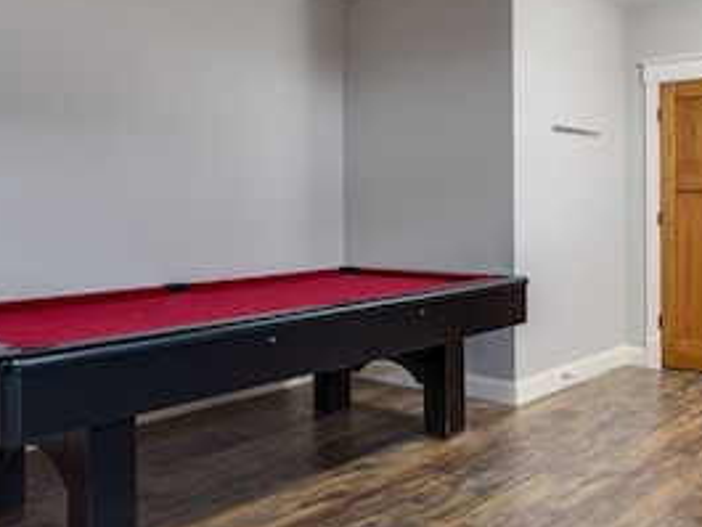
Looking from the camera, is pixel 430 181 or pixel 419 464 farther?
pixel 430 181

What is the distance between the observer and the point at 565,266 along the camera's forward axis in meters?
4.62

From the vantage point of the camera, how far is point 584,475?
3198 millimetres

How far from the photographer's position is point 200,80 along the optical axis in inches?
177

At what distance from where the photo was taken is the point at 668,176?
4.84 meters

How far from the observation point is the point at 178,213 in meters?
4.45

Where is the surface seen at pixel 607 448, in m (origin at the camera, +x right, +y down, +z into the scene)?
(1.19, 0.85, 3.49)

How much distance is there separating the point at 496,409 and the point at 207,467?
1558 millimetres

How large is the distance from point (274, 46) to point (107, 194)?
4.58 ft

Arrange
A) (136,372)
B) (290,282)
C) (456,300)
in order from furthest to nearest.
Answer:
1. (290,282)
2. (456,300)
3. (136,372)

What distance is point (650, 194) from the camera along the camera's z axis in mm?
4944

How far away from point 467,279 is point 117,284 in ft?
5.84

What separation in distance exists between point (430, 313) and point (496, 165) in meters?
1.28

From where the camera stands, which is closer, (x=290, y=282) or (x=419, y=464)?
(x=419, y=464)

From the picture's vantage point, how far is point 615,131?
5.01 metres

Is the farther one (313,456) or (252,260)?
(252,260)

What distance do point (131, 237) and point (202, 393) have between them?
185 cm

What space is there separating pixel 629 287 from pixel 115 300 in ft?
10.7

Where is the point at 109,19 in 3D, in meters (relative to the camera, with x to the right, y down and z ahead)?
(-1.20, -1.26, 4.12)

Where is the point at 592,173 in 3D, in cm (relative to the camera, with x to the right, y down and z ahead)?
(158, -59, 482)

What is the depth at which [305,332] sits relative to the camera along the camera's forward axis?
2.88 meters

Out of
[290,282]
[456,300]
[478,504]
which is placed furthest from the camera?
[290,282]

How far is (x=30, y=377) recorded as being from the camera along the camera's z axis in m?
2.25
